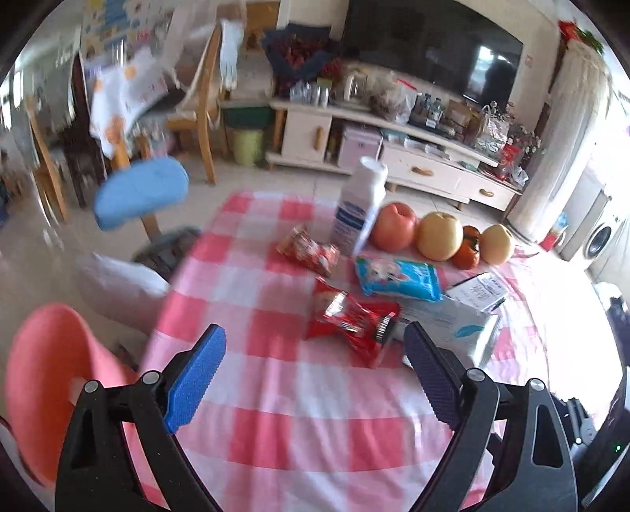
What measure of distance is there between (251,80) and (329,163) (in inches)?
27.48

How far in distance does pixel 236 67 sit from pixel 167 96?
0.39 m

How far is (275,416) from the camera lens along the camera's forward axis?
186mm

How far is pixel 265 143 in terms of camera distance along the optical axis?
1322mm

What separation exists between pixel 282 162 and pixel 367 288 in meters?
1.23

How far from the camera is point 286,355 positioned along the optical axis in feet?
0.76

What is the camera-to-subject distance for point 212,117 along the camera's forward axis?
1.10 metres

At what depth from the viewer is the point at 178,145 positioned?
1.43 meters

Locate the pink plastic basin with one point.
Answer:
[47, 378]

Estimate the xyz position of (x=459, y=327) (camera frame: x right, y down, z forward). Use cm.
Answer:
(15.5, 7.4, 22.3)

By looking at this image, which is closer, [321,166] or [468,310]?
[468,310]

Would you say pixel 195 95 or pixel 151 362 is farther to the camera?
pixel 195 95

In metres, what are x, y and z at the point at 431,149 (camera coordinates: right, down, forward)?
(0.688, -0.663, 1.230)

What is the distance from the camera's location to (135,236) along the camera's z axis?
88.7cm

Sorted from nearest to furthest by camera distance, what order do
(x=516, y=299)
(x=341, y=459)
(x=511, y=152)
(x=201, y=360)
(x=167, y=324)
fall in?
(x=201, y=360) → (x=341, y=459) → (x=167, y=324) → (x=516, y=299) → (x=511, y=152)

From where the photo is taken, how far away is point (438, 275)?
34.7cm

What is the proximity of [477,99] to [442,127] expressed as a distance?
0.42 m

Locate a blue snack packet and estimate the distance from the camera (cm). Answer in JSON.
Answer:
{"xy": [398, 276], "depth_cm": 28.3}

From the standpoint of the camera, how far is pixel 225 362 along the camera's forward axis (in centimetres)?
21.4
